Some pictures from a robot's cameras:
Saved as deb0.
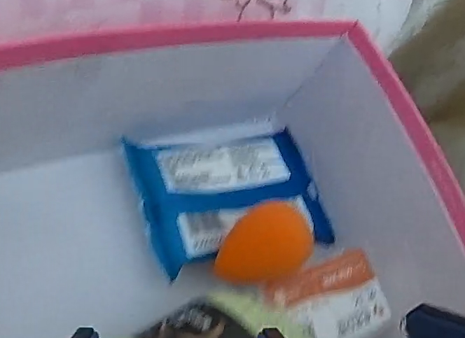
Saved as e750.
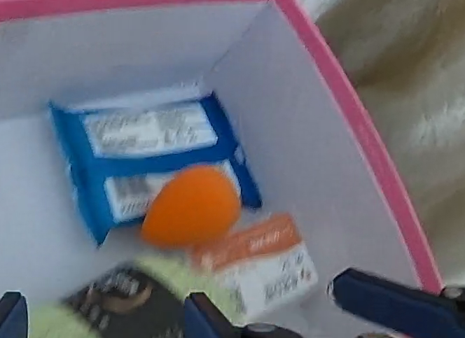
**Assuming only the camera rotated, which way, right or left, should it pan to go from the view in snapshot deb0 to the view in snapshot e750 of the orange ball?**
right

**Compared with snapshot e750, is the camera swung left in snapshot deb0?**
yes

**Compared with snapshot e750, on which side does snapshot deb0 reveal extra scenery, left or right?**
left

